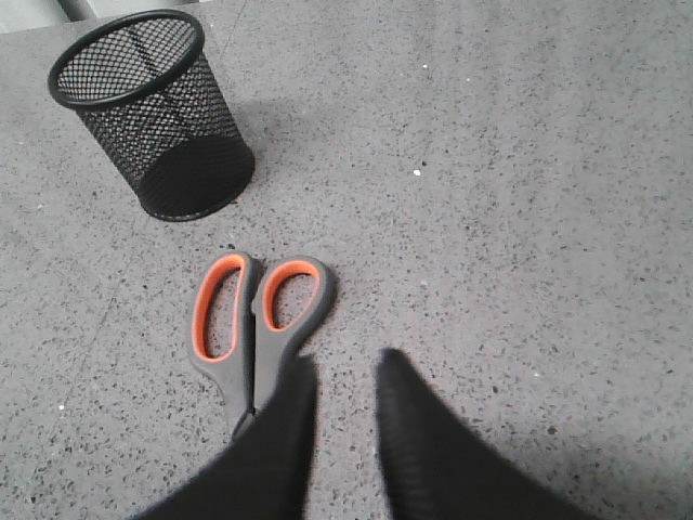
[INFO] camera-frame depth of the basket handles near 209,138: Not visible.
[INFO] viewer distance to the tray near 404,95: No tray visible.
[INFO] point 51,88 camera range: 287 millimetres.
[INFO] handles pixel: 255,315
